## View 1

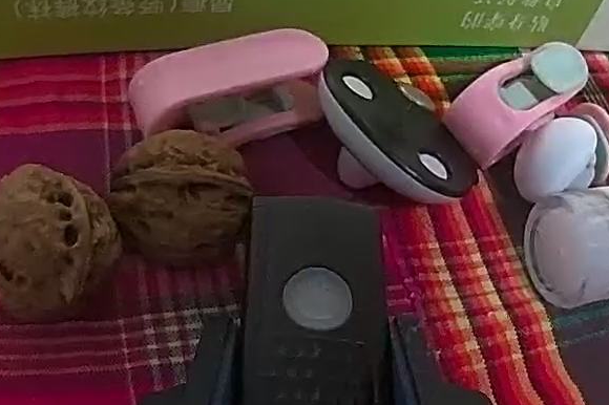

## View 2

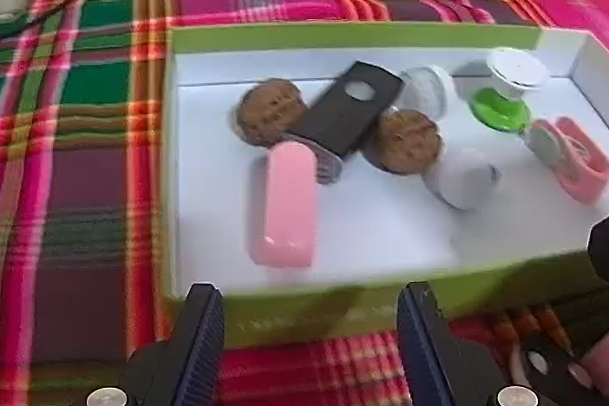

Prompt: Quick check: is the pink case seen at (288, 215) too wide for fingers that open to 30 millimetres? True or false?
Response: False.

